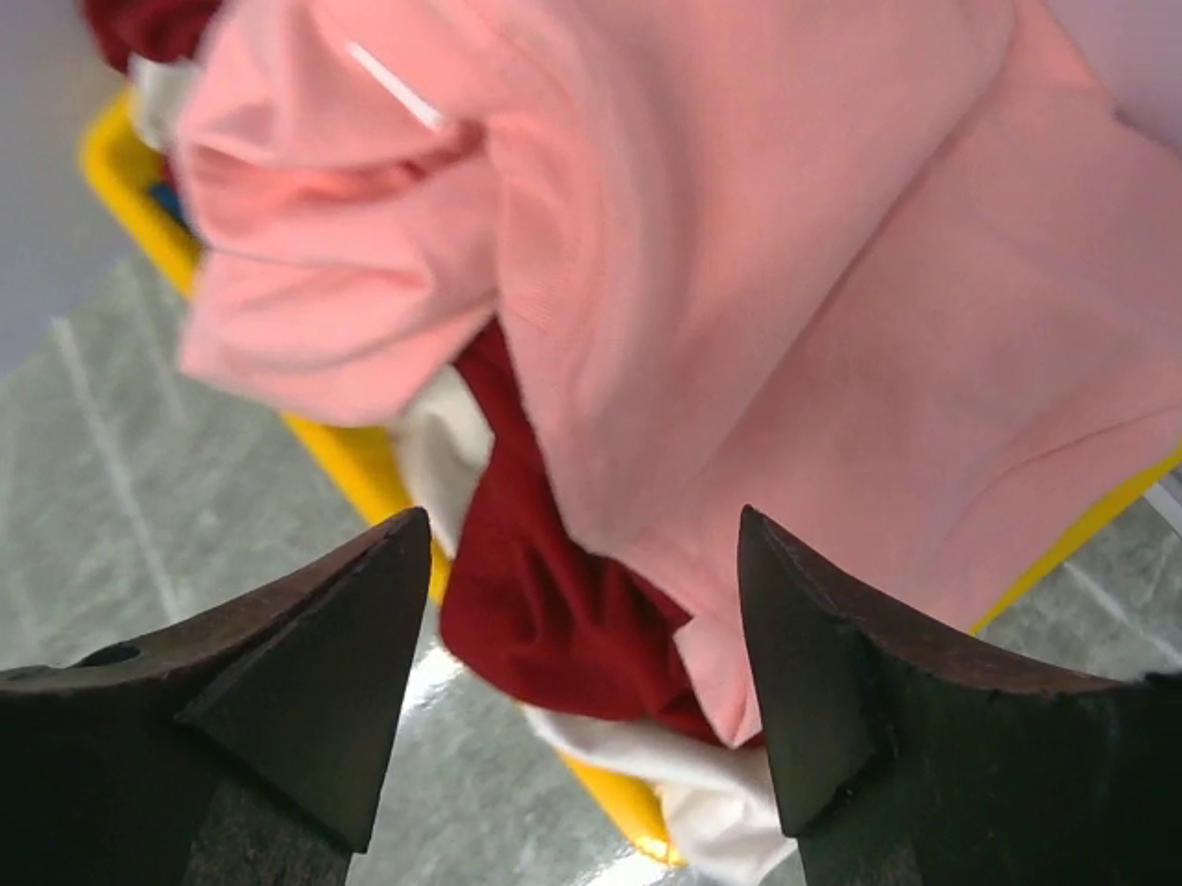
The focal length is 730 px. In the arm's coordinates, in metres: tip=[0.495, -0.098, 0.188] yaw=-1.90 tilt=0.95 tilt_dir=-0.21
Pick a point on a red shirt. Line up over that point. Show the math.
Red shirt: at (556, 611)
Going straight down, the gripper lands at: (605, 521)
Error right in the picture ~ -0.026 m
Error up in the picture ~ -0.032 m
Picture right, in the arm's axes = (cos(yaw), sin(yaw)) = (cos(-1.90), sin(-1.90)) = (-0.323, -0.946)
Picture up, in the arm's axes = (-sin(yaw), cos(yaw)) = (0.946, -0.323)
Move = error right * picture right + error up * picture up = -0.026 * (-0.323, -0.946) + (-0.032) * (0.946, -0.323) = (-0.022, 0.035) m
Target = tip + move = (0.495, -0.098) + (-0.022, 0.035) = (0.473, -0.063) m
Length of the move = sqrt((-0.022)**2 + 0.035**2) = 0.041 m
Lined up before the move (within 0.02 m)? 0.041 >= 0.02, so no
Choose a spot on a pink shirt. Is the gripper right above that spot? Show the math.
Pink shirt: at (776, 242)
Going straight down, the gripper lands at: (605, 521)
Error right in the picture ~ 0.042 m
Error up in the picture ~ 0.066 m
Picture right, in the arm's axes = (cos(yaw), sin(yaw)) = (cos(-1.90), sin(-1.90)) = (-0.323, -0.946)
Picture up, in the arm's axes = (-sin(yaw), cos(yaw)) = (0.946, -0.323)
Move = error right * picture right + error up * picture up = 0.042 * (-0.323, -0.946) + 0.066 * (0.946, -0.323) = (0.049, -0.061) m
Target = tip + move = (0.495, -0.098) + (0.049, -0.061) = (0.544, -0.159) m
Length of the move = sqrt(0.049**2 + (-0.061)**2) = 0.078 m
Lined up (within 0.02 m)? 0.078 >= 0.02, so no
